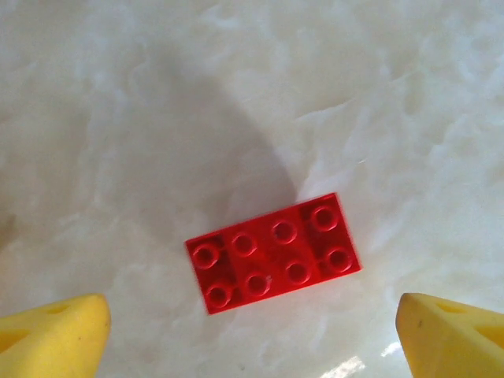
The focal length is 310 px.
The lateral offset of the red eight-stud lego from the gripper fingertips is 8 millimetres right.
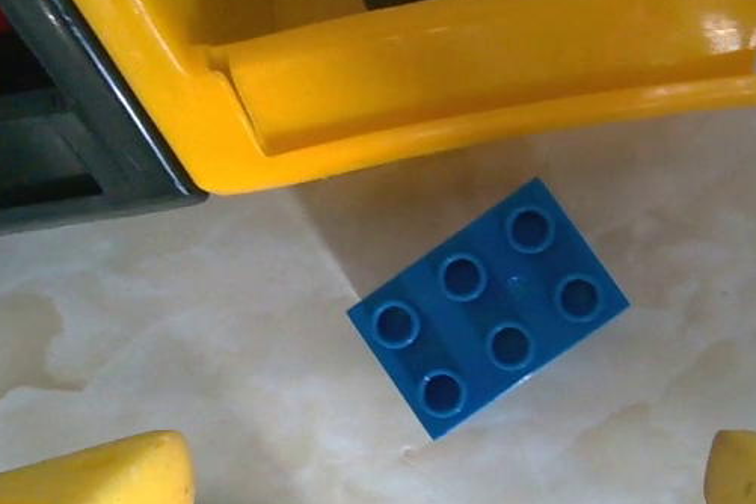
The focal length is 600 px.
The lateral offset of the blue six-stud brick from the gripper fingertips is 8 millimetres right.
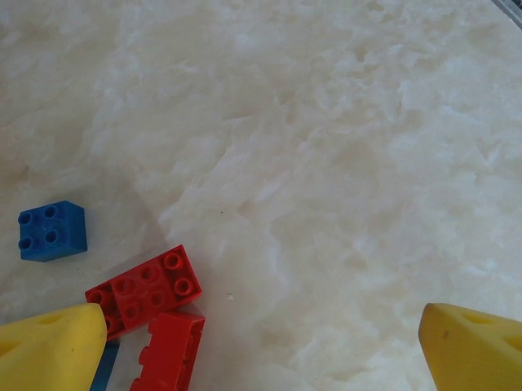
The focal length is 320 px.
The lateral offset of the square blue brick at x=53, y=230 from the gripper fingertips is 128 millimetres left.
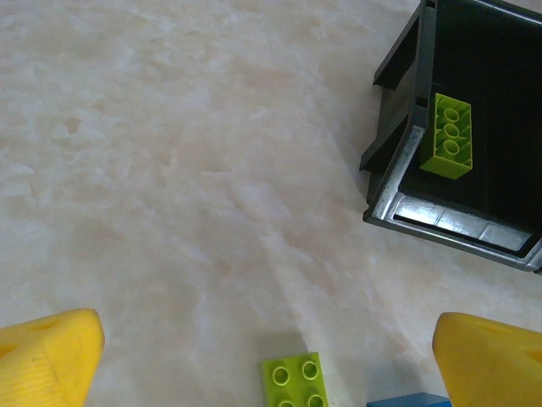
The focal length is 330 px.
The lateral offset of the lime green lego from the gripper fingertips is 15 millimetres right.
